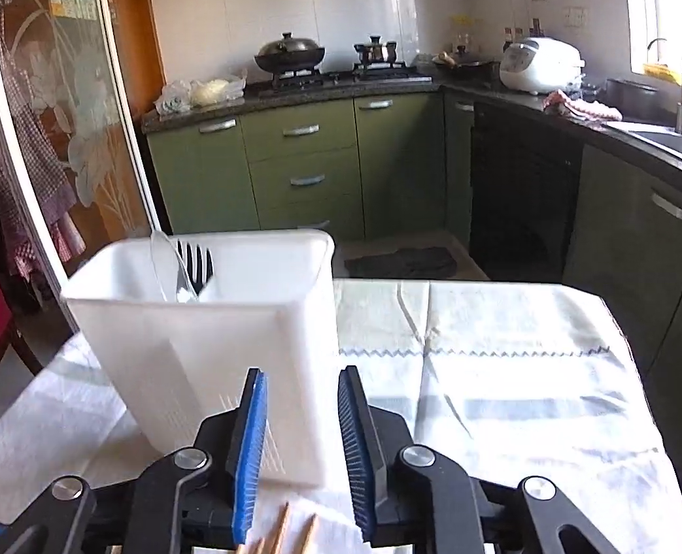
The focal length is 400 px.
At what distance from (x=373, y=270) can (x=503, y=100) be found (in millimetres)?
949

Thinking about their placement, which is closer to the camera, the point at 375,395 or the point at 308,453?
the point at 308,453

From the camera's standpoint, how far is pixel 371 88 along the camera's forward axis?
153.3 cm

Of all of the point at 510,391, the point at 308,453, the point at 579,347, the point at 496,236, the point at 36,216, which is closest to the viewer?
the point at 308,453

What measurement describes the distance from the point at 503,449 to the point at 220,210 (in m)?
1.66

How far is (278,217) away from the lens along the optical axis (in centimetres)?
178.2

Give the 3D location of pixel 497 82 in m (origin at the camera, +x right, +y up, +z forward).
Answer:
(0.683, 0.821, 1.484)

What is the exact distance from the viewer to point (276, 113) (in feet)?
5.02

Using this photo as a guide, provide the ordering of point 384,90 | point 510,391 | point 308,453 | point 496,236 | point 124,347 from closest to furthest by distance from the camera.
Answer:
1. point 124,347
2. point 308,453
3. point 510,391
4. point 496,236
5. point 384,90

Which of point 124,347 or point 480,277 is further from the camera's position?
point 480,277

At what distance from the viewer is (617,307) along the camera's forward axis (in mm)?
820

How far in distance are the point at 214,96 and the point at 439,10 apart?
1351mm

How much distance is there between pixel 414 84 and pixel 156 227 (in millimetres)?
1263

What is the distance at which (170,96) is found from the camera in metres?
1.61

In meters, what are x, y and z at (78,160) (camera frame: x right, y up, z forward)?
(-0.756, 0.351, 0.962)

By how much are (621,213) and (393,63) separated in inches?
54.05

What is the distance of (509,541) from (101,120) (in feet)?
4.88

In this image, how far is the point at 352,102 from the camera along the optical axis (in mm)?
1557

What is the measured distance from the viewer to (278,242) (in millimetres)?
197

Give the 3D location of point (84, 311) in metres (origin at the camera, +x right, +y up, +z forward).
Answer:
(-0.123, -0.016, 0.165)

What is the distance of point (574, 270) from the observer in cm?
98.9

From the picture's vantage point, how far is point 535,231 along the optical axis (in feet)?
3.82

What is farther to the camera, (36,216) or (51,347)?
(51,347)
